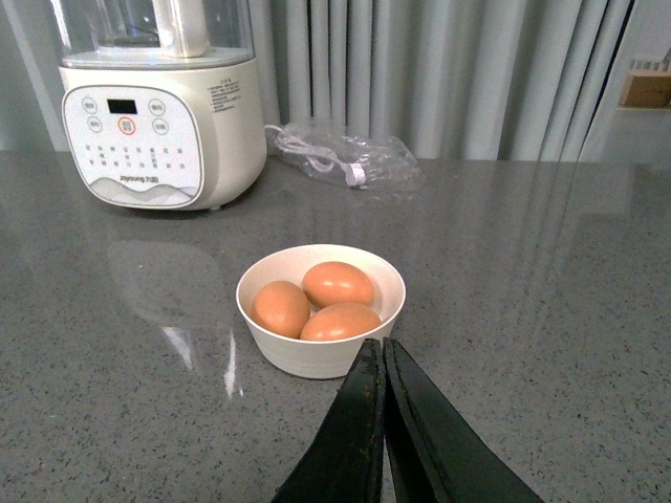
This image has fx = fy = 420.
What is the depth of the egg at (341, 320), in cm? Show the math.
Actual span: about 5.0 cm
Edge pixels: (303, 327), (377, 315)
Span in the image = sqrt((377 - 303)^2 + (327 - 315)^2) = 75 px
Distance = focal length * actual span / span in the image = 420 * 5.0 / 75 = 28.0 cm
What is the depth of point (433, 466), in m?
0.062
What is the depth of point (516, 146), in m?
0.716
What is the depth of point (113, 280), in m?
0.392
